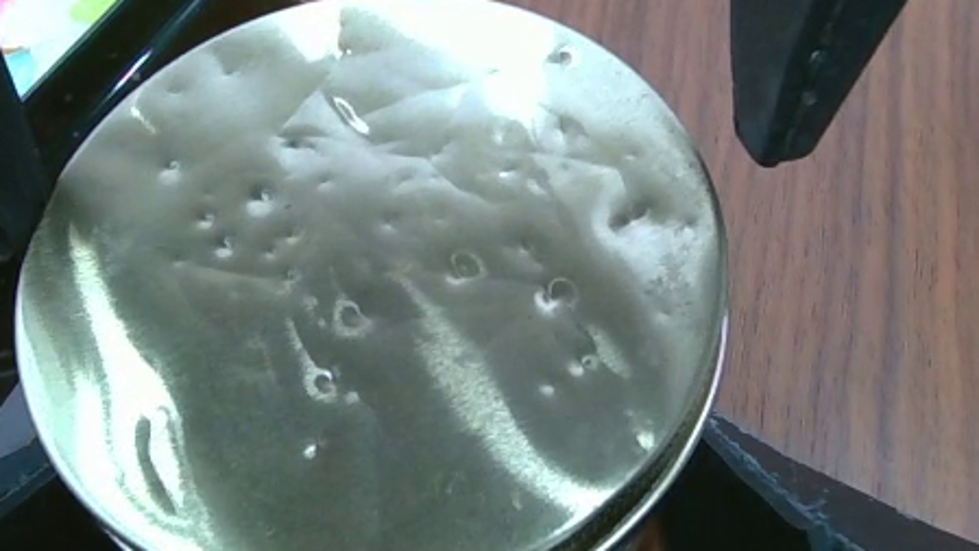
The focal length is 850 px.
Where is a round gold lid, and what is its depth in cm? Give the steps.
Position in the image: (373, 286)
Edges: (18, 307), (724, 307)
Apparent size = 724 − 18 = 706 px
True size ≈ 7.9 cm
Depth = focal length × true size ÷ apparent size = 850 × 7.9 ÷ 706 = 9.5 cm
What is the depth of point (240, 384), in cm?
9.0
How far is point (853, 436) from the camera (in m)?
0.149
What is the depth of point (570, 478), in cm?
8.3
